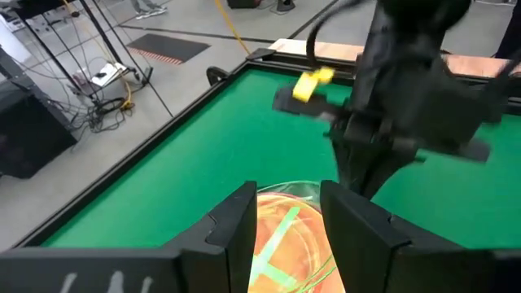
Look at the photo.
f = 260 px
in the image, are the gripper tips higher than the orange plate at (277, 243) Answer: yes
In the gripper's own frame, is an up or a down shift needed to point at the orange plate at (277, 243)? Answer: down
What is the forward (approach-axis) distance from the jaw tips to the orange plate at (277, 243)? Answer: 6.2 inches
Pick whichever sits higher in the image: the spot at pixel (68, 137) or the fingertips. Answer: the spot at pixel (68, 137)
